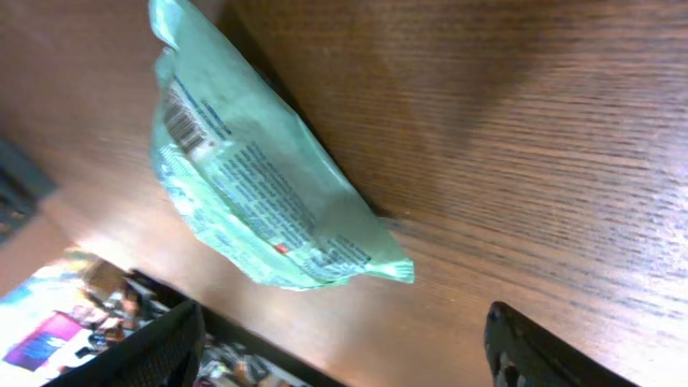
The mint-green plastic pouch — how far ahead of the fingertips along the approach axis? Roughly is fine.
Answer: 1 inch.
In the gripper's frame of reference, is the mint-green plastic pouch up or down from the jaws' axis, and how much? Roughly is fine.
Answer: Up 1 inch.
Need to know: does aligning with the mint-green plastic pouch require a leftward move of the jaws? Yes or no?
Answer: Yes.
